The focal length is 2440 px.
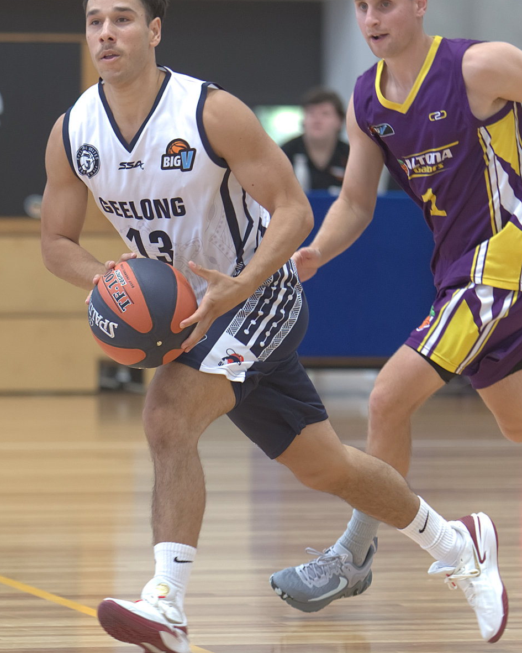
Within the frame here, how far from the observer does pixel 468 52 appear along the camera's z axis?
652 cm

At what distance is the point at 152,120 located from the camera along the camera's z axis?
5746 millimetres

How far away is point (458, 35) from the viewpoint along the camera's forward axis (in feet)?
72.4

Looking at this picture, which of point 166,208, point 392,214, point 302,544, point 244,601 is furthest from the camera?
point 392,214

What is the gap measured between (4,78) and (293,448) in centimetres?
1122

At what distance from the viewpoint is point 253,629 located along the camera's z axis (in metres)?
6.20

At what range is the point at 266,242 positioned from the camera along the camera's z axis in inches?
220

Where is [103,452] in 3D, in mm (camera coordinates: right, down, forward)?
(-782, 623, 12107)

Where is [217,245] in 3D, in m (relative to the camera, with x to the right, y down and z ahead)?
(-0.10, -0.19, 5.82)

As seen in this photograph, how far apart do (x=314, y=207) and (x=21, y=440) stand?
2.91 metres

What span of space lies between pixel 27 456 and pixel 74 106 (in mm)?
5926

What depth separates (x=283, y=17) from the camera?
22082mm

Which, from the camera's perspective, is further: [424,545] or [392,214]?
[392,214]

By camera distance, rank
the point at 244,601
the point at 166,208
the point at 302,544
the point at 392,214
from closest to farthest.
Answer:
the point at 166,208 < the point at 244,601 < the point at 302,544 < the point at 392,214

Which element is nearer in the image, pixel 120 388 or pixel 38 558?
pixel 38 558

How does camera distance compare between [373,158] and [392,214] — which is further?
[392,214]

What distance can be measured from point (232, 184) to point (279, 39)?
1651 cm

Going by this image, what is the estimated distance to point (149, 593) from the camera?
5161 millimetres

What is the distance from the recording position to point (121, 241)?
54.2 feet

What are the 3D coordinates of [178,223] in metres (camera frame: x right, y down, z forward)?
(-0.20, -0.24, 5.77)

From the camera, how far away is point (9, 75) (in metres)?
16.9

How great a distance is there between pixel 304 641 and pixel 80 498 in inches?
151

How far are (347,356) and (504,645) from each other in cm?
936
